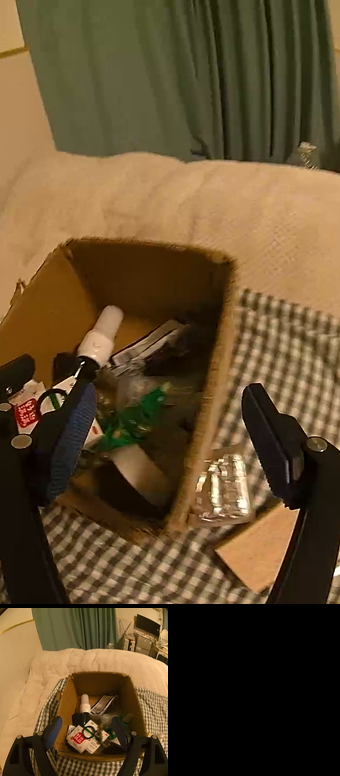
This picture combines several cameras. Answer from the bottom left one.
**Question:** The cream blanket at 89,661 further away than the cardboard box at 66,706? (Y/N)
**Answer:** Y.

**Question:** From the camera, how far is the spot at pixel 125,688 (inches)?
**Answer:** Roughly 10.6 inches.

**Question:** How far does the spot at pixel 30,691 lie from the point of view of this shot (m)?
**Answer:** Roughly 0.442 meters.

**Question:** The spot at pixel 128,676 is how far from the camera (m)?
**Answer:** Roughly 0.248 meters.

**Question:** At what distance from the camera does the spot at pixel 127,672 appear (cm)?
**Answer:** Roughly 40.1 centimeters.

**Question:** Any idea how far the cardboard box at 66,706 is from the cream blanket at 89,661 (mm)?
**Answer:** Roughly 355 millimeters.

